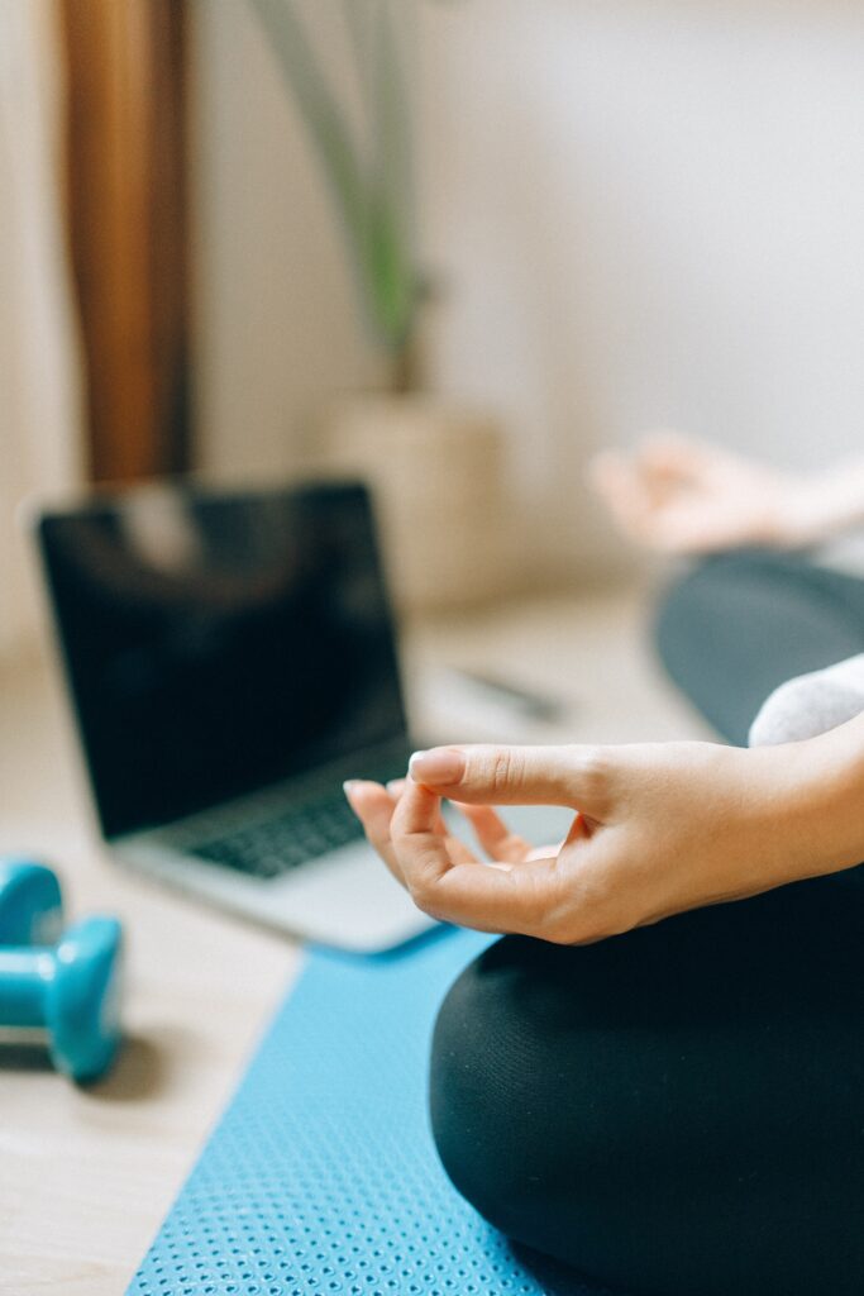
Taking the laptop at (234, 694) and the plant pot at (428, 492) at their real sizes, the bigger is the laptop.
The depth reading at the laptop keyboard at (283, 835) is 40.6 inches.
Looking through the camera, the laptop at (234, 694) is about 42.2 inches away.
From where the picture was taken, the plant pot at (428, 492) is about 69.4 inches away.
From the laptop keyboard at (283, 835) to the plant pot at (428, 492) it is 30.8 inches.
